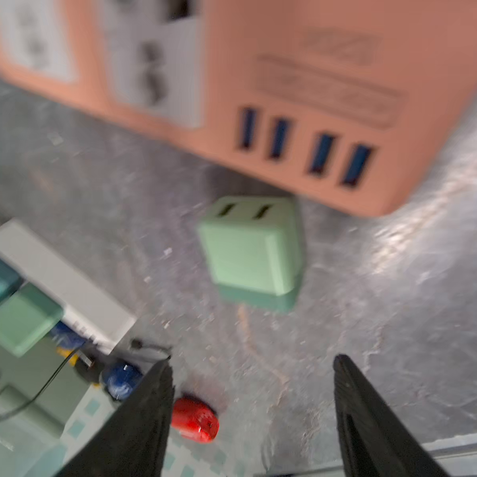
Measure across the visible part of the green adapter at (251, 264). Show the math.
True size: about 4.9 cm
Edges: (251, 196), (251, 305)
Size in the image = 305 - 196 = 109 px
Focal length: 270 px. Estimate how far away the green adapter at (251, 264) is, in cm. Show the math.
Depth = focal length * true size / size in the image = 270 * 4.9 / 109 = 12.1 cm
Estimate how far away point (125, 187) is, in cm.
16.6
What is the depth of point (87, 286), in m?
0.277
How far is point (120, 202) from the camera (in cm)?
17.8
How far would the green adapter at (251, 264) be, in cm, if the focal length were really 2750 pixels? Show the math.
Depth = focal length * true size / size in the image = 2750 * 4.9 / 109 = 123.6 cm
